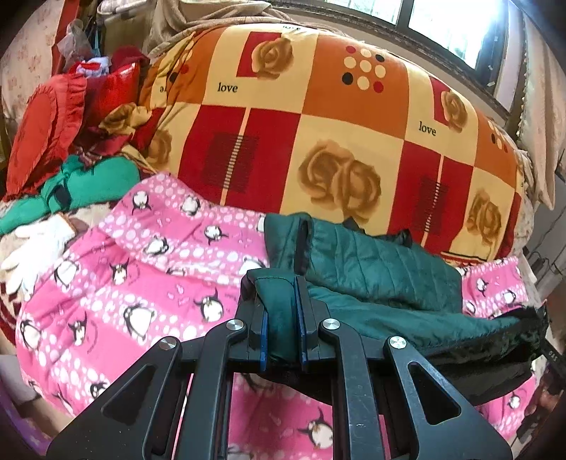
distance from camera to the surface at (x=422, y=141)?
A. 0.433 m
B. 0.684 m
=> A. 0.433 m
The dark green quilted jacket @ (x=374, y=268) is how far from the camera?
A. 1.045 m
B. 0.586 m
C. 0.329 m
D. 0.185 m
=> C. 0.329 m
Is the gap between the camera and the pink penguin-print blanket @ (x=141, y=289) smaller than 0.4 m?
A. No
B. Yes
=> B. Yes
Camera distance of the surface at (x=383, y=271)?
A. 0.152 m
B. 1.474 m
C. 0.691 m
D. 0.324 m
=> D. 0.324 m
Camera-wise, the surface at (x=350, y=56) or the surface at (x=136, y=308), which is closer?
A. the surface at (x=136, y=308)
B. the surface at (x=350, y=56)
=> A. the surface at (x=136, y=308)
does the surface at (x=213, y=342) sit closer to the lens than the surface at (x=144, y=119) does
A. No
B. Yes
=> B. Yes
